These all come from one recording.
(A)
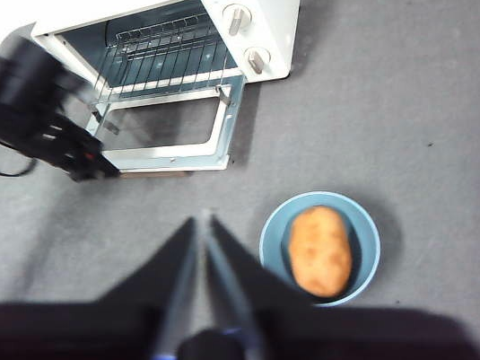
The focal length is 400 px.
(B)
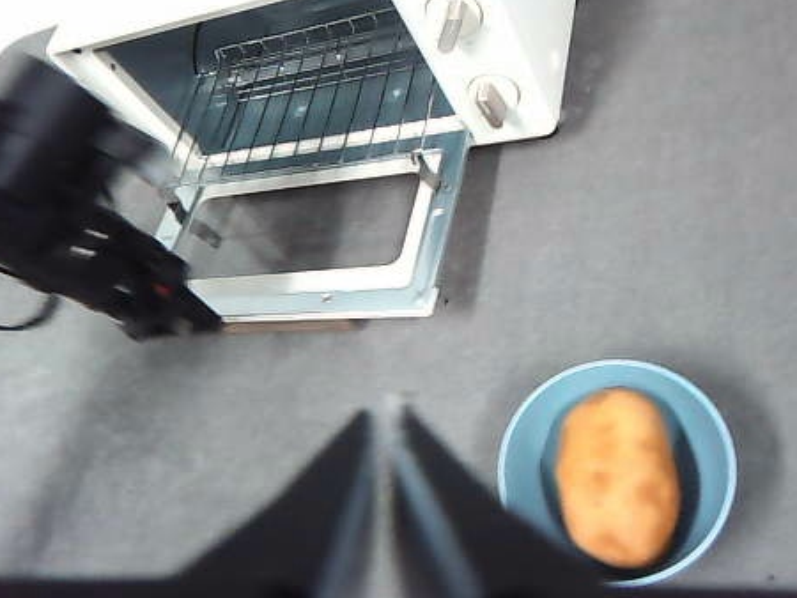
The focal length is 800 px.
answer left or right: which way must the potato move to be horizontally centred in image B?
left
